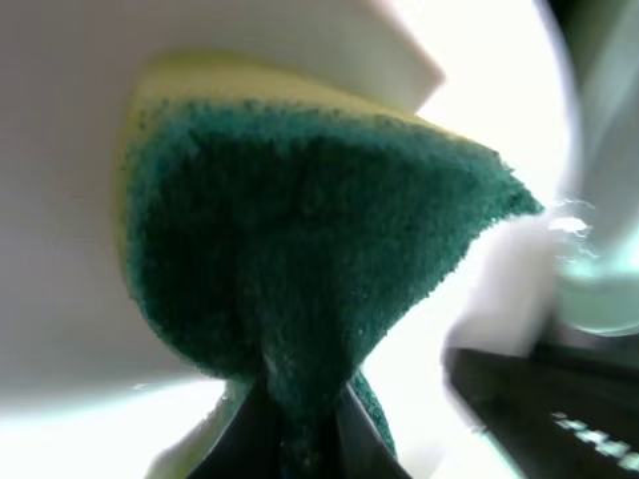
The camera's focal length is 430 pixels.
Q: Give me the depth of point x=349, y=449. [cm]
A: 6.1 centimeters
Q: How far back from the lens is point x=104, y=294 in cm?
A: 8.7 centimeters
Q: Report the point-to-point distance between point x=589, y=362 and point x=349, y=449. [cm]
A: 8.0 centimeters
